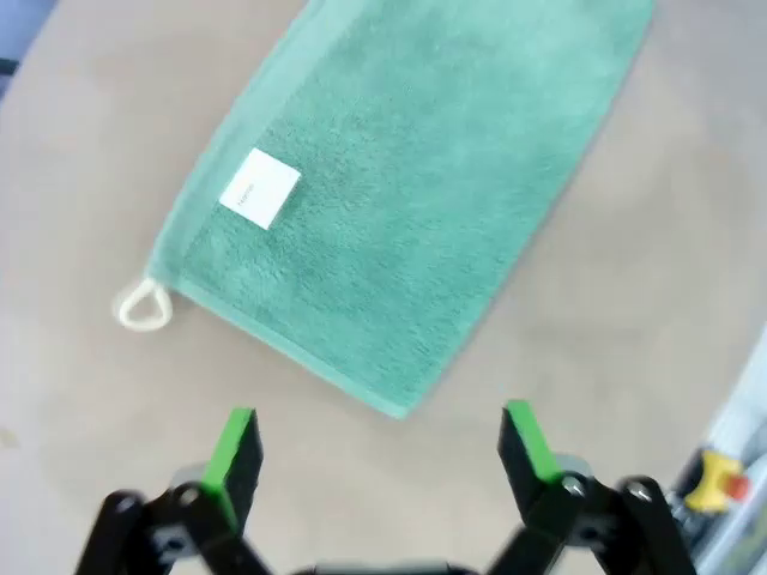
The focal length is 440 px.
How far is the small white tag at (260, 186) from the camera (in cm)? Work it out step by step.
Actual size: about 3.3 cm
Opposite edges: (242, 216), (277, 160)
Size in the image = sqrt((277 - 242)^2 + (216 - 160)^2) = 66 px
Depth = focal length * actual size / size in the image = 440 * 3.3 / 66 = 22.0 cm
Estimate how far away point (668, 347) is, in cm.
27.1
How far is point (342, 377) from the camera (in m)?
0.235
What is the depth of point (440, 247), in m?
0.228
